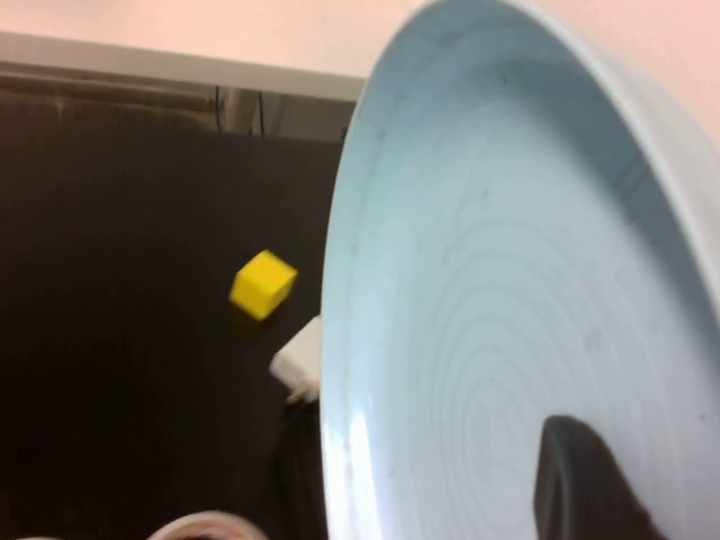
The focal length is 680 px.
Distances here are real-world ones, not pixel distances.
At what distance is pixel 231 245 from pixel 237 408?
166 mm

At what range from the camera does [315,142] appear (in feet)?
2.497

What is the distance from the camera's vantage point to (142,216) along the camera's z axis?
61.3 centimetres

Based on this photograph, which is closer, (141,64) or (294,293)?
(294,293)

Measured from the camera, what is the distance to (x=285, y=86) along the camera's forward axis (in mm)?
839

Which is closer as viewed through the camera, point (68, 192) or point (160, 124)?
point (68, 192)

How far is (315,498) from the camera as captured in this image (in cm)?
49.5

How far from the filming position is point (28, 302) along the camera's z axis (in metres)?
0.523

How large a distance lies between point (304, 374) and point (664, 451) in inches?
17.40

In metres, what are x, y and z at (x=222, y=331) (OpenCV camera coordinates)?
(-0.112, 0.038, 0.566)

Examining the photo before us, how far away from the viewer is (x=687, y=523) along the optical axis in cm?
10.9

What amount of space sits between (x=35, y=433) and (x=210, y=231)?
0.238 m

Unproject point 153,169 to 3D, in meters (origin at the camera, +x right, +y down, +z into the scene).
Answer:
(-0.194, -0.110, 0.653)

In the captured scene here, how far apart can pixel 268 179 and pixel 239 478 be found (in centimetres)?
32.1

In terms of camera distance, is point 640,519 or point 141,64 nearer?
point 640,519

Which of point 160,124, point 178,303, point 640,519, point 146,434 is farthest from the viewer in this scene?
point 160,124

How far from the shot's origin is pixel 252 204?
670mm

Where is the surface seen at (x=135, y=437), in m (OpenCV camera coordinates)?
(-0.157, 0.108, 0.486)

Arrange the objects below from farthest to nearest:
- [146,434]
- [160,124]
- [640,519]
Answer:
[160,124]
[146,434]
[640,519]

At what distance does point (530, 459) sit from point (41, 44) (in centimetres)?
71.5

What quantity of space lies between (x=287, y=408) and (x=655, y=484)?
0.444 metres

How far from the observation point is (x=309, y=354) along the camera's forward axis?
55.3 cm

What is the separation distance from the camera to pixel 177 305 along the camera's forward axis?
0.568m
